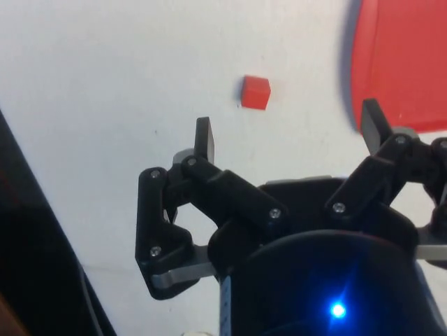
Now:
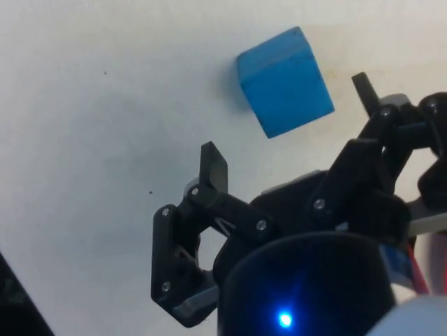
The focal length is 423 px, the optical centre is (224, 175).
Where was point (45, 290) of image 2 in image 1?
[12, 95]
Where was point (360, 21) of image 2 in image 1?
out of view
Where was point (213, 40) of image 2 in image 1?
out of view
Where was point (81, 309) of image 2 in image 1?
[45, 117]
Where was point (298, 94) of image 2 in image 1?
out of view
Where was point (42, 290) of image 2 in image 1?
[9, 95]
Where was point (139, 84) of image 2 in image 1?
out of view
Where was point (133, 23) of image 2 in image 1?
out of view
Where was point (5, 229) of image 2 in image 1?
out of view
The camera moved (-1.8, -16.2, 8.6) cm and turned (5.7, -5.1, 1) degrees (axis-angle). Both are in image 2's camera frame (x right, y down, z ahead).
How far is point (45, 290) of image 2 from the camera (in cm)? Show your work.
In image 1: (12, 95)
Lens distortion: small
Corrected for the turn = (12, 95) rotated by (-5.7, 5.1, -1) degrees = (59, 143)
Disparity in y = 143 - 290 = -147 px
Pixels from centre = 143 - 175 = -32 px
Depth = (focal length · move down - pixels from centre · move ahead) / disparity = (423 · (-16.2) - (-32) · 8.6) / (-147) = (-6852.6 - (-275.2)) / (-147) = -6577.4 / (-147) = 44.7 cm
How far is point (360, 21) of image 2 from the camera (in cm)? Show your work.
In image 1: out of view, so can't triangulate
Estimated depth ≈ 30.2 cm
